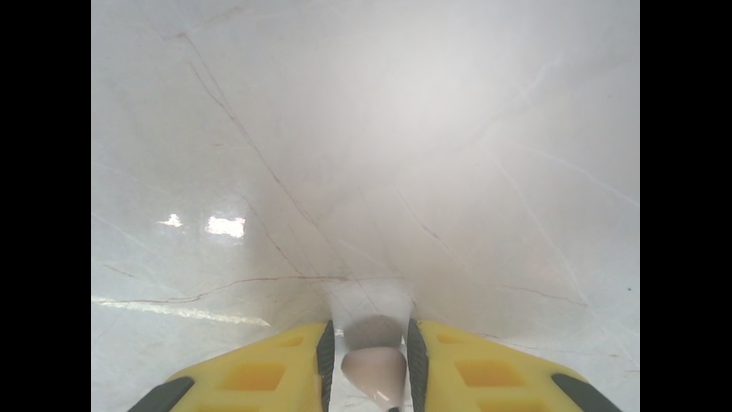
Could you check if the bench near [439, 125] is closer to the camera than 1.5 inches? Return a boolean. False
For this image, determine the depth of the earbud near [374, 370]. 3.4 inches, roughly.
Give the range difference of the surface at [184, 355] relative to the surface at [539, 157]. I'd say 0.9 inches.
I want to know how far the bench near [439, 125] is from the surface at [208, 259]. Approximately 2.3 inches.
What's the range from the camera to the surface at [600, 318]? Close to 3.6 inches.
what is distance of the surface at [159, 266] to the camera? The surface at [159, 266] sits about 3.1 inches away.
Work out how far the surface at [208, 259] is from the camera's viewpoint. I'd estimate 3.1 inches.
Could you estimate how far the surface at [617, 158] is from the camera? Roughly 2.8 inches from the viewpoint.
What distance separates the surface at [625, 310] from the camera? Estimated at 3.5 inches.
